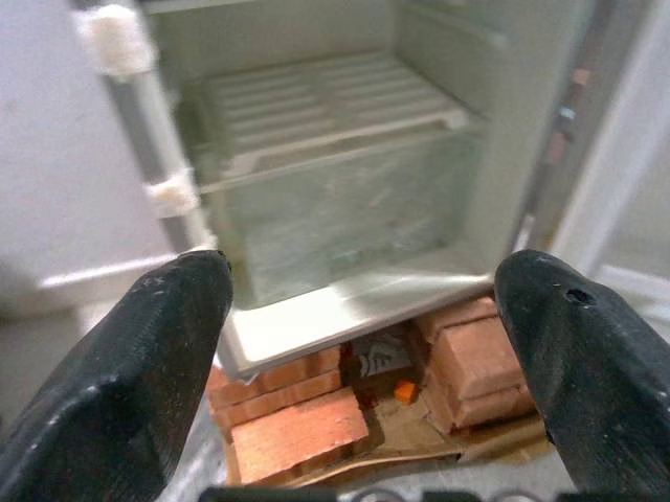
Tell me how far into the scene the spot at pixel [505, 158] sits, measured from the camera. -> approx. 0.551 meters
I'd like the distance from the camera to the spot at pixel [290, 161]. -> approx. 0.478 meters
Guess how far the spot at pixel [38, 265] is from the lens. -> approx. 0.873 meters
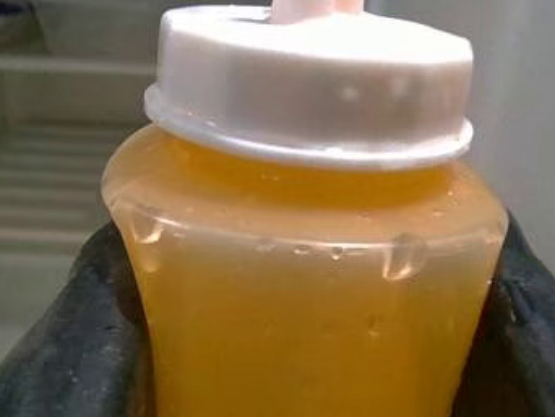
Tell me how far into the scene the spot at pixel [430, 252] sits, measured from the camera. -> approx. 0.063 meters
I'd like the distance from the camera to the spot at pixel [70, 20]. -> approx. 0.467 meters
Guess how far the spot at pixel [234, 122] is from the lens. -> approx. 0.064 meters
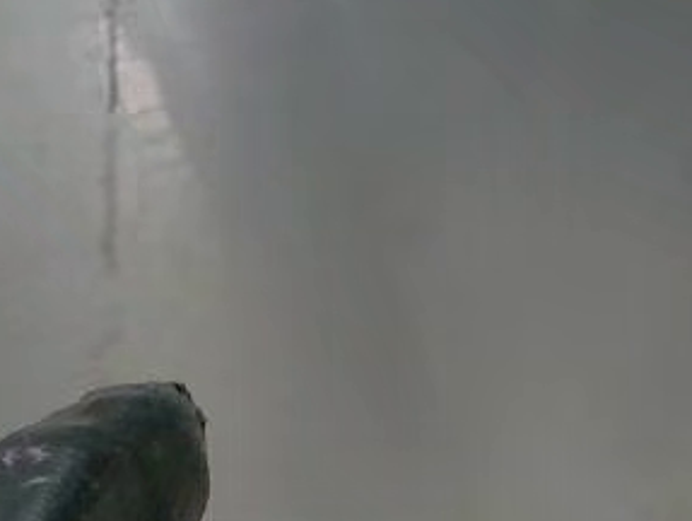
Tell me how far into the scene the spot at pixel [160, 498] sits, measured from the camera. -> approx. 0.090 meters
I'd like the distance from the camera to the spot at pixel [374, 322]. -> approx. 0.474 meters
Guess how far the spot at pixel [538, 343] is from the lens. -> approx. 0.509 meters
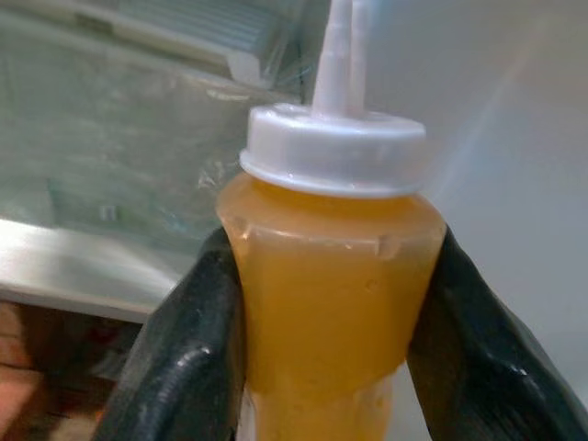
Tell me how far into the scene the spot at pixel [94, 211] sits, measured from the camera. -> approx. 0.393 meters
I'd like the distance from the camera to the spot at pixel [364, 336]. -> approx. 0.067 meters
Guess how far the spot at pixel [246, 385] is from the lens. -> approx. 0.077 meters
